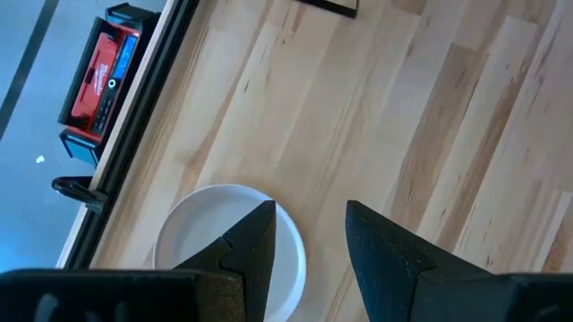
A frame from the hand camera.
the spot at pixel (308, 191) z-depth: 351 mm
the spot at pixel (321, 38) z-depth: 360 mm
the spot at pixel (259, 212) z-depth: 92 mm
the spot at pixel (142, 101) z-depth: 373 mm
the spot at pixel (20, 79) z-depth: 1450 mm
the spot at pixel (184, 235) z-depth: 368 mm
